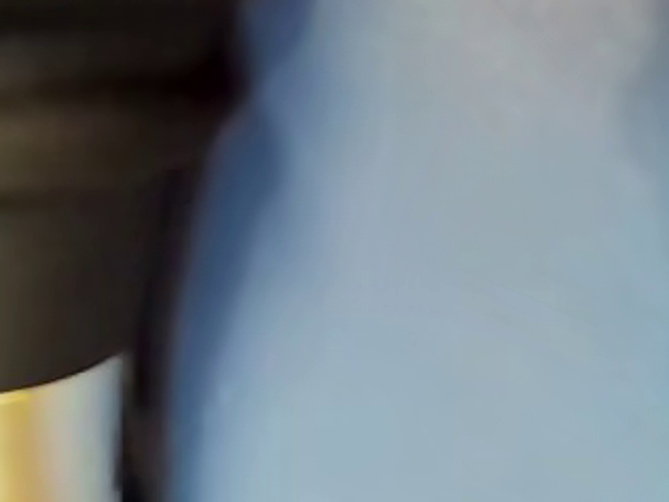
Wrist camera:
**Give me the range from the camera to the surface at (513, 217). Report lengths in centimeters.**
11.2 centimeters

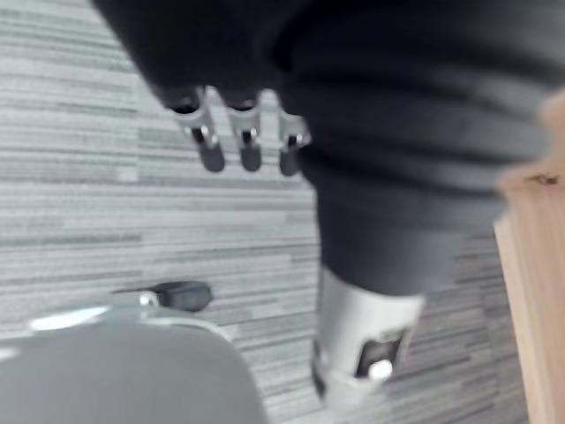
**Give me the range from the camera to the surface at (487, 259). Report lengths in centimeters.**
86.7 centimeters

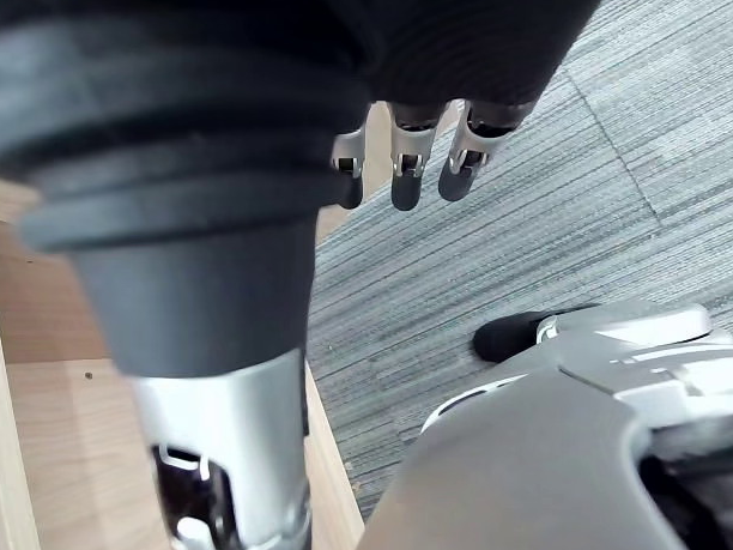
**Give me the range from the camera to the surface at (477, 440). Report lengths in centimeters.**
10.4 centimeters

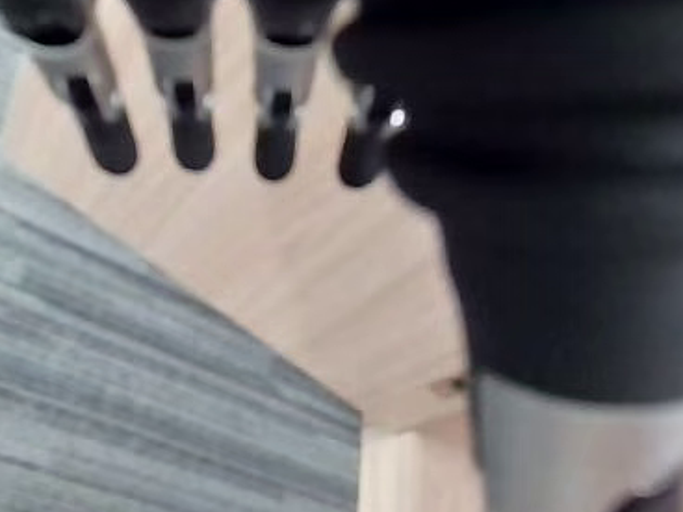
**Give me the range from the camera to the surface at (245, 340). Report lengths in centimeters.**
53.2 centimeters

